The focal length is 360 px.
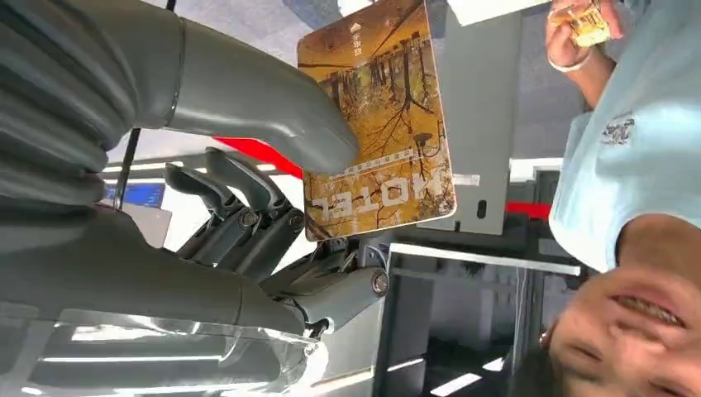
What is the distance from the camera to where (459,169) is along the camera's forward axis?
898 millimetres

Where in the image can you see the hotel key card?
(376, 125)
